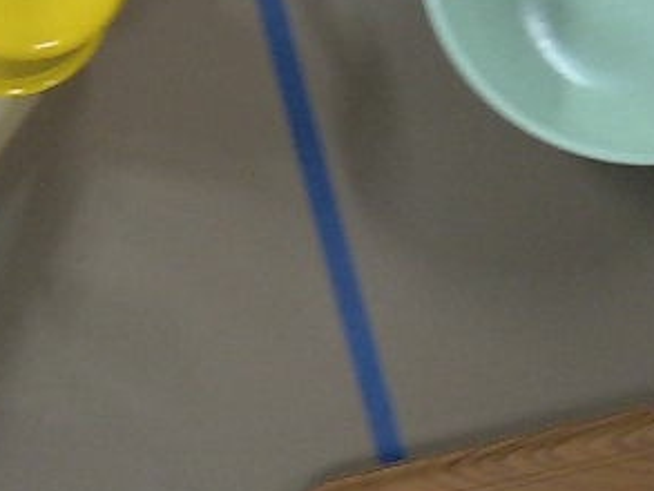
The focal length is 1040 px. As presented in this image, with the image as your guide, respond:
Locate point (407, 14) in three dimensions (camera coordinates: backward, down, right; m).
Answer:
(-0.385, -0.086, 0.030)

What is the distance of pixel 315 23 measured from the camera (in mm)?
390

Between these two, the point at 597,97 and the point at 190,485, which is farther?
the point at 190,485

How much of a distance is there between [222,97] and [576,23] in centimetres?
13.2

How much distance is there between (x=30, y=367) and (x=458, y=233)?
6.64 inches

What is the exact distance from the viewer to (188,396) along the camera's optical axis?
38.7 cm

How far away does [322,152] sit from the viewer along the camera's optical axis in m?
0.39

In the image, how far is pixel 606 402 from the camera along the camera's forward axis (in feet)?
1.19

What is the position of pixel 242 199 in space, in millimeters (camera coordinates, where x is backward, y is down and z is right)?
(-389, -17, -32)

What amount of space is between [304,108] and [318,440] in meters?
0.12

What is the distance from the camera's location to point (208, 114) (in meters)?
0.39

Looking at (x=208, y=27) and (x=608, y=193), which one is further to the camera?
(x=208, y=27)

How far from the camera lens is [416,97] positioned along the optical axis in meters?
0.38

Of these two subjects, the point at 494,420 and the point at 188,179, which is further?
the point at 188,179

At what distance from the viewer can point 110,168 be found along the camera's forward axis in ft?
1.30

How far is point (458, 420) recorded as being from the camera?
1.215 feet

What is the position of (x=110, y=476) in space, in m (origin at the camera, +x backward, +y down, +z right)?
(-0.388, 0.086, -0.080)

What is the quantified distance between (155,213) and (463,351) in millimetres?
126

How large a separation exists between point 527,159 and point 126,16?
161 millimetres

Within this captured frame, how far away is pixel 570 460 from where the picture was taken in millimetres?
353

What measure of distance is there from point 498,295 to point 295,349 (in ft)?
0.25
